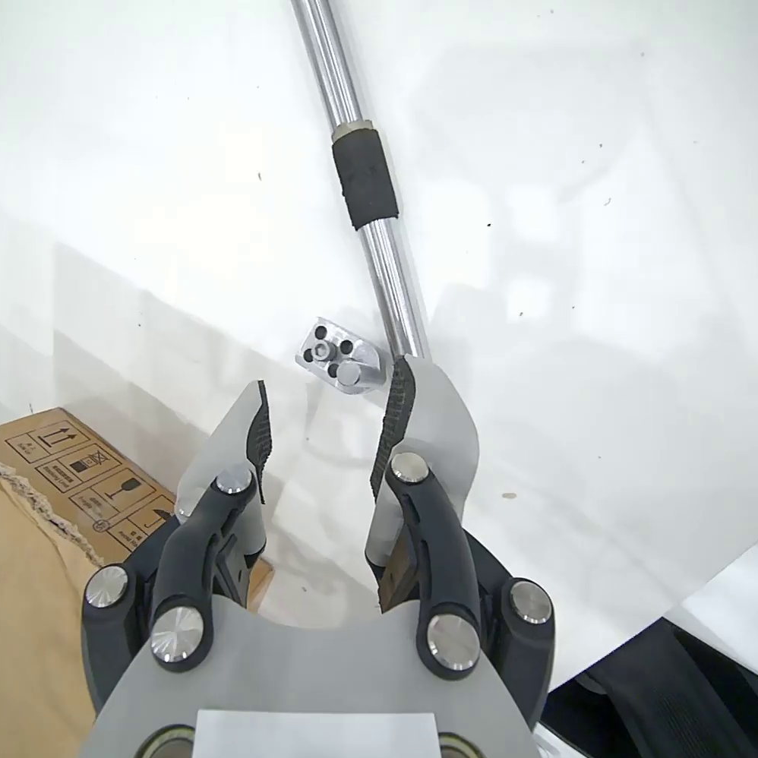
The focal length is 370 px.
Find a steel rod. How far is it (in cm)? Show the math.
Location: (394, 276)
Opposite edges: (341, 182), (388, 170)
Size in pixels = √((388 - 341)² + (182 - 170)²) = 49 px
True size ≈ 1.9 cm
Depth = focal length × true size / size in pixels = 370 × 1.9 / 49 = 14.3 cm
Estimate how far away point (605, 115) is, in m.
0.110
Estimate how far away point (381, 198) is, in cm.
13.7
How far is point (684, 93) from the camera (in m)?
0.098
